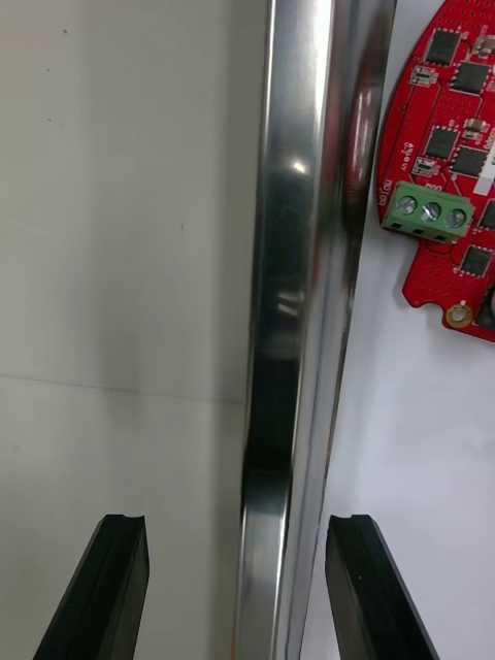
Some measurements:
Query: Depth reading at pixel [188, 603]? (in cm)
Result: 14.7 centimeters
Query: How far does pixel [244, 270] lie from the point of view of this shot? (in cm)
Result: 10.8 centimeters
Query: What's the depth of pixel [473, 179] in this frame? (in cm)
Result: 9.1 centimeters
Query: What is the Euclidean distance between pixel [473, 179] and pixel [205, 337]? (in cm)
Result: 7.6 centimeters
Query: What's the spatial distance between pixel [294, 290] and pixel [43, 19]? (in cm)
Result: 8.8 centimeters
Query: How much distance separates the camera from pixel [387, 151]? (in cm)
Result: 9.3 centimeters
